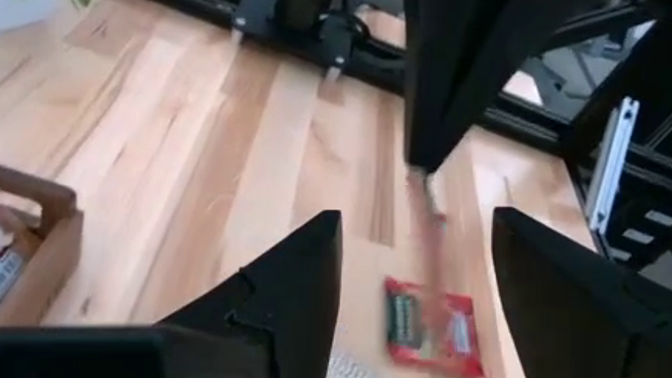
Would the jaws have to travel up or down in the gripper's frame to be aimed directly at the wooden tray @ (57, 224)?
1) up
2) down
2) down
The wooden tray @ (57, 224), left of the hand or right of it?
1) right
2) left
2) left
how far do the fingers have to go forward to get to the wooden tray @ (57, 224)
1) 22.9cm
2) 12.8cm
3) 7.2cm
2) 12.8cm
